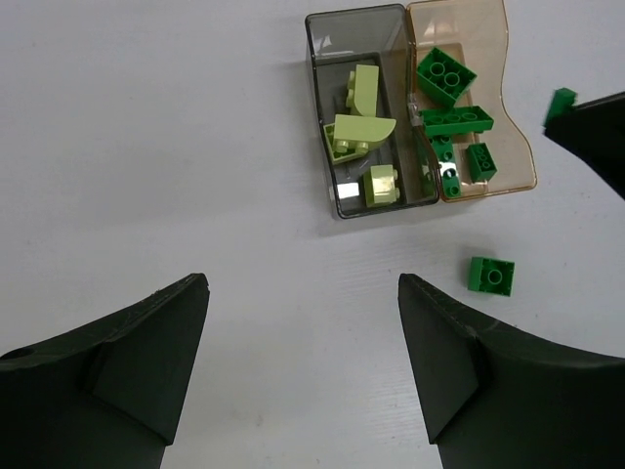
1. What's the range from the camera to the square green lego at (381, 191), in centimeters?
Roughly 31.9 cm
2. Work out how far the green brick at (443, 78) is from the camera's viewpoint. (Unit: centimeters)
Roughly 34.1 cm
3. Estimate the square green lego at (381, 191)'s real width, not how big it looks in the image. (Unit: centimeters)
Roughly 2.7 cm
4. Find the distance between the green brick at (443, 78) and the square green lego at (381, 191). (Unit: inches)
Roughly 4.8 in
